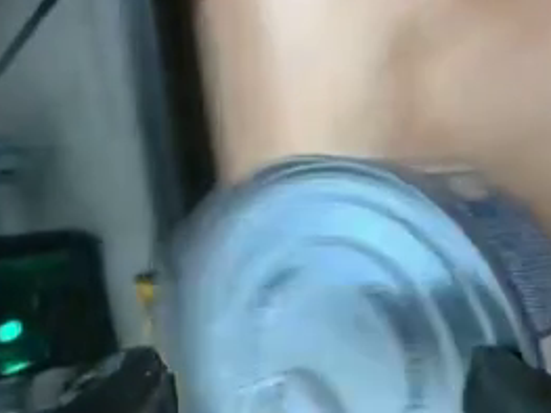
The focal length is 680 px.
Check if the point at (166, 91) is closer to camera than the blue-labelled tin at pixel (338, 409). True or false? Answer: False.
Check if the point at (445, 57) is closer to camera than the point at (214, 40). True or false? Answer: True.
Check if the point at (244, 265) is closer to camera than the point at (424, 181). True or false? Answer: False.
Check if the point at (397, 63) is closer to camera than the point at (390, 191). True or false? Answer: False.
